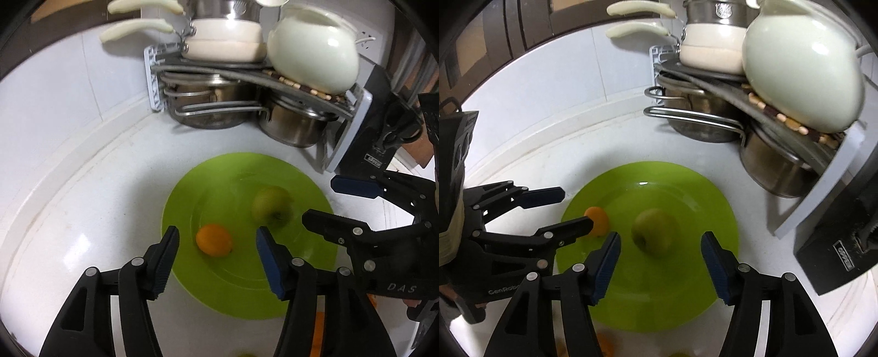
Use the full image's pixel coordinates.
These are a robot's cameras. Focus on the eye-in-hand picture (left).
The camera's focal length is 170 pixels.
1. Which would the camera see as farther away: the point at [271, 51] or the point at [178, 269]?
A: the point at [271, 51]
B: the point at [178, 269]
A
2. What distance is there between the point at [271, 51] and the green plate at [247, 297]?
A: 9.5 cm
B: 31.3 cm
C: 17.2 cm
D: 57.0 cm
B
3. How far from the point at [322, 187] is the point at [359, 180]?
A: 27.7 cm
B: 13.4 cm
B
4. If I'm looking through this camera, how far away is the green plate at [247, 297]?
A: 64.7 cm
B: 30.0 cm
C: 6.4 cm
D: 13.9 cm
D
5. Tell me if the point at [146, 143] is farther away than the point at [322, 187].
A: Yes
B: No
A
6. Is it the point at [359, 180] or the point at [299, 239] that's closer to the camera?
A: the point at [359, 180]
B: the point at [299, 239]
A
